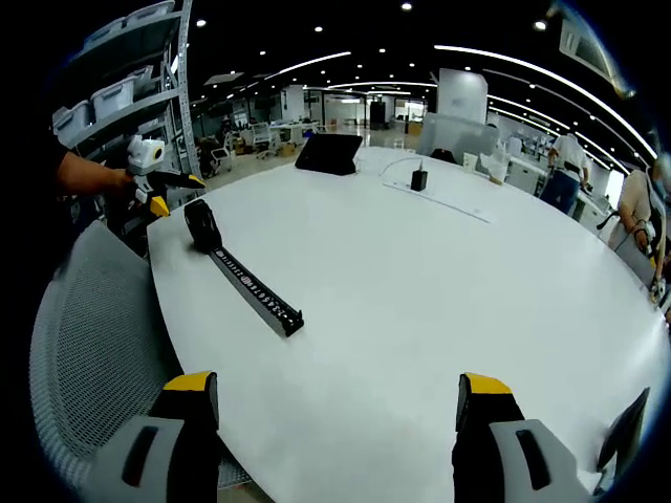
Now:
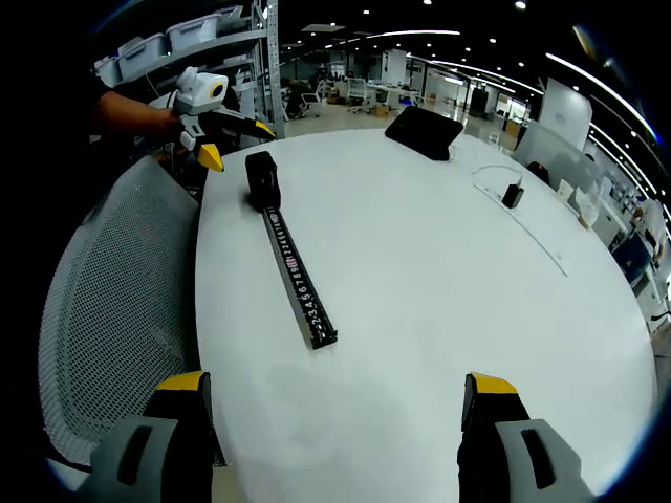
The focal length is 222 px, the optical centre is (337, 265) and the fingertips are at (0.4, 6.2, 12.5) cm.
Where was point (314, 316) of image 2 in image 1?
[278, 311]
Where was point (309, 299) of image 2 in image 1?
[270, 300]
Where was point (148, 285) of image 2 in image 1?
[121, 329]
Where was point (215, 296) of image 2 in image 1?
[185, 325]
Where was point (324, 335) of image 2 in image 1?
[292, 321]
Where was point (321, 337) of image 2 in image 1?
[290, 323]
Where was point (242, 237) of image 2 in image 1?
[196, 275]
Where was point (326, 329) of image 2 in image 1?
[292, 315]
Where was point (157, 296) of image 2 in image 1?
[131, 339]
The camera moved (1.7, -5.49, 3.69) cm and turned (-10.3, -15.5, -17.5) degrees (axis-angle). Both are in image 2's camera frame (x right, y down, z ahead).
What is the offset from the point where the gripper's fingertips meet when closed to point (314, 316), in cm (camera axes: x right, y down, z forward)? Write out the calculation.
In image 1: (278, 311)
Lens distortion: small
Corrected for the turn = (278, 311) rotated by (10.3, 15.5, 17.5) degrees = (335, 260)
Shift in y = 260 - 316 = -56 px
Pixels from centre = 260 - 265 = -5 px
Depth = (focal length * move down - pixels from centre * move ahead) / shift = (222 * (-5.49) - (-5) * 3.69) / (-56) = (-1218.78 - (-18.45)) / (-56) = -1200.33 / (-56) = 21.4 cm
Right of the camera ~ -2.3 cm
Down from the camera ~ 5.1 cm
From the fingertips = (right, down, depth) - fingertips = (-2.3, 5.1, 21.4) - (0.4, 6.2, 12.5) = (-2.7, -1.1, 8.9) cm
Between the fingers? no
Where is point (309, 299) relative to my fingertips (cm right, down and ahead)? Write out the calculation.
In image 1: (270, 300)
Lens distortion: small
Corrected for the turn = (270, 300) rotated by (10.3, 15.5, 17.5) degrees = (330, 248)
Shift in y = 248 - 299 = -51 px
Pixels from centre = 248 - 265 = -17 px
Depth = (focal length * move down - pixels from centre * move ahead) / shift = (222 * (-5.49) - (-17) * 3.69) / (-51) = (-1218.78 - (-62.73)) / (-51) = -1156.05 / (-51) = 22.7 cm
Right of the camera = (x - centre x) * depth / focal length = (309 - 337) * 22.7 / 222 = -2.9 cm
Down from the camera = (y - centre y) * depth / focal length = (299 - 265) * 22.7 / 222 = 3.5 cm
From the fingertips = (right, down, depth) - fingertips = (-2.9, 3.5, 22.7) - (0.4, 6.2, 12.5) = (-3.3, -2.7, 10.2) cm
Between the fingers? no
